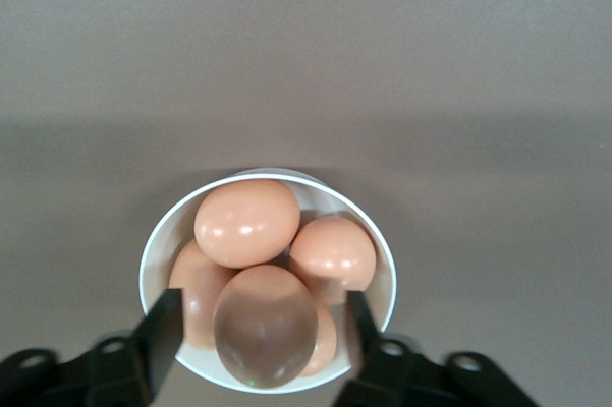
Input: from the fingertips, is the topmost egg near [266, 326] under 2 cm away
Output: Yes.
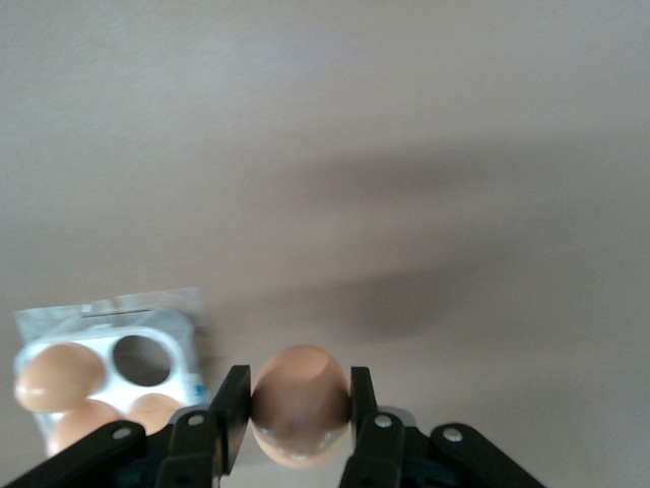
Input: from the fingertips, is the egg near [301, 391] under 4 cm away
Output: Yes.
